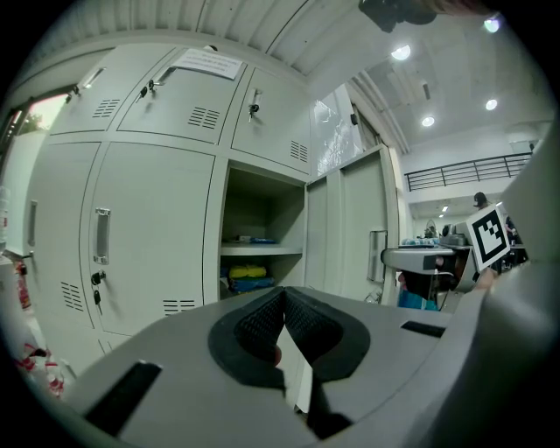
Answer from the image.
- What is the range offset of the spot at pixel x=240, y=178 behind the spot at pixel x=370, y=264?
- 5.9 inches
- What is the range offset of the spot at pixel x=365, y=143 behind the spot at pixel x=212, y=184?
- 89.9 inches
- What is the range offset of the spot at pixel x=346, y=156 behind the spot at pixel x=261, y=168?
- 13.1 inches
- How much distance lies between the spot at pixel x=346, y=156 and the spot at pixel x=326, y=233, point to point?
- 22.5 inches
